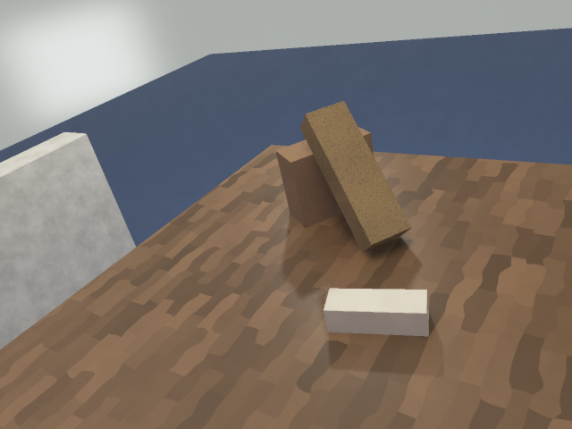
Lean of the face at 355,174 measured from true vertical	45°
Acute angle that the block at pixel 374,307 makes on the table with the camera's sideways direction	15°
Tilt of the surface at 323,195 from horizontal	90°
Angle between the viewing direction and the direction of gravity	60°
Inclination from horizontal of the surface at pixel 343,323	90°
